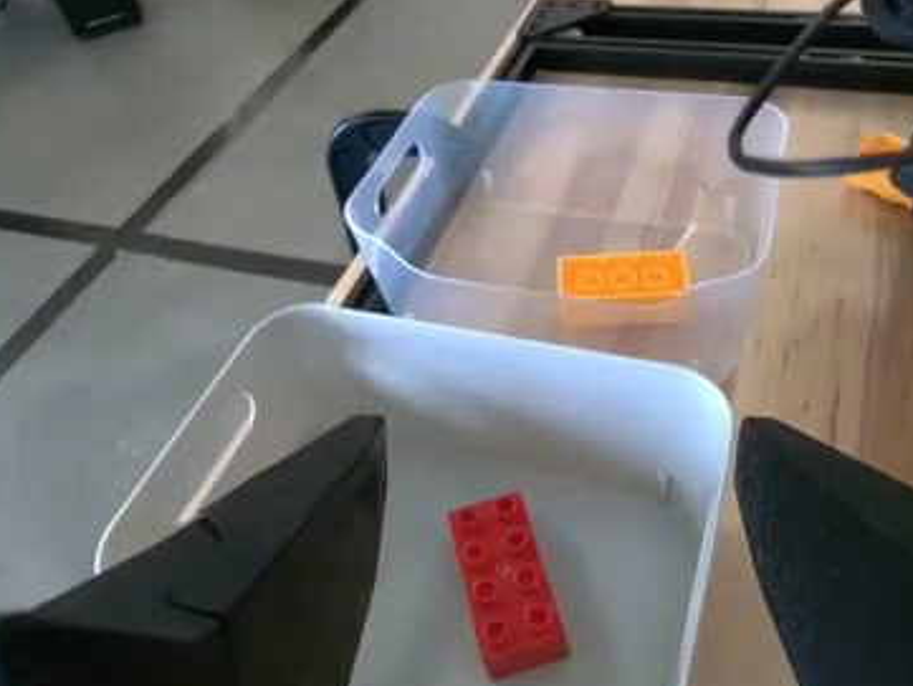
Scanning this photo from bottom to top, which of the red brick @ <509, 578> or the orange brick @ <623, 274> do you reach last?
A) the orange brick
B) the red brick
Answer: A
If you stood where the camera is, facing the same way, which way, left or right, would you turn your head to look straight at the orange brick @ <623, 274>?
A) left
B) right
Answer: B
